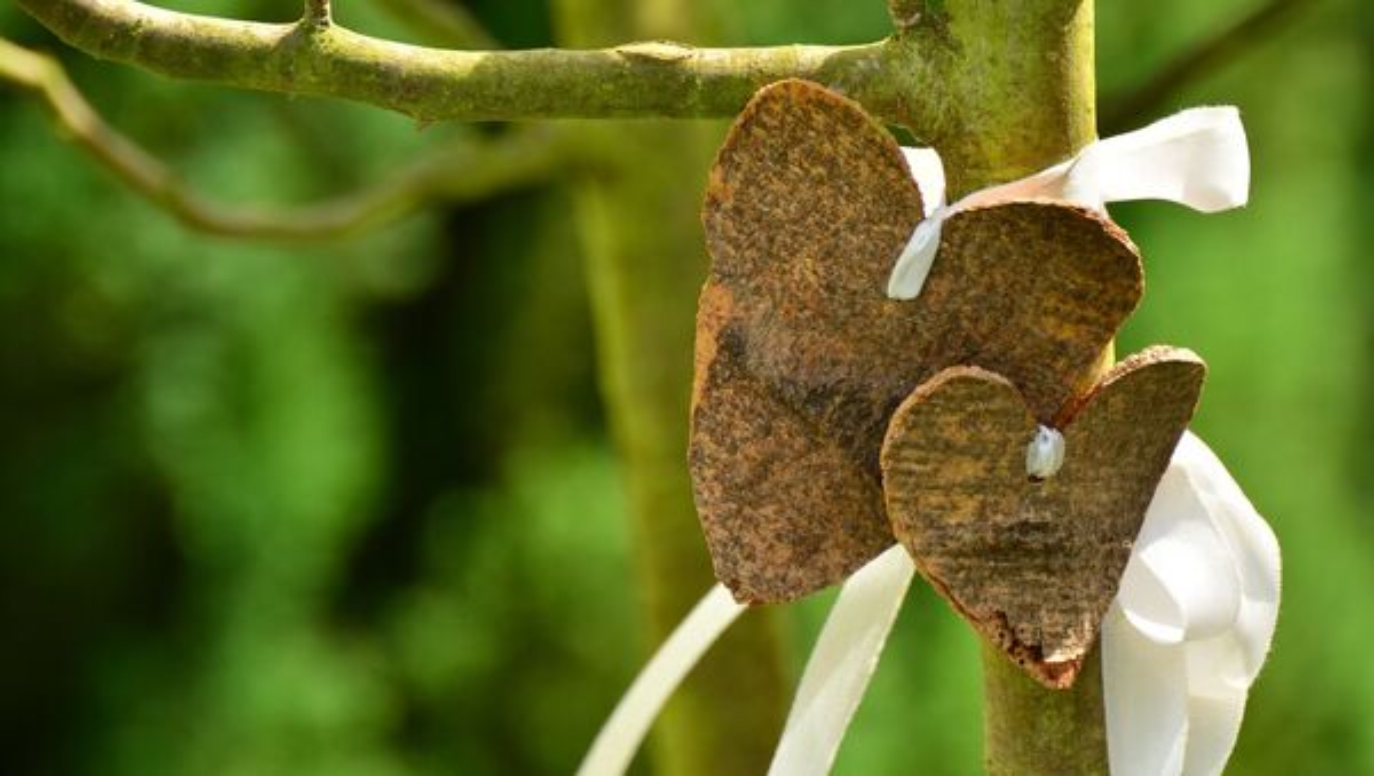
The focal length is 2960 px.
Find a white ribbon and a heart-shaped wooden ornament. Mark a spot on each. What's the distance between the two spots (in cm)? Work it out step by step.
White ribbon: pixel (1102, 179), depth ≈ 50.4 cm
Heart-shaped wooden ornament: pixel (859, 342), depth ≈ 50.2 cm
Gap across the image ≈ 5.0 cm
Depth gap = 50.4 - 50.2 = 0.2 cm
Distance = sqrt(gap across the image^2 + depth gap^2) = sqrt(5.0^2 + 0.2^2) = 5.0 cm
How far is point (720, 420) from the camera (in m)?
0.503
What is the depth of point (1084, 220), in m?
0.493
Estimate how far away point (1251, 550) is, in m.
0.547
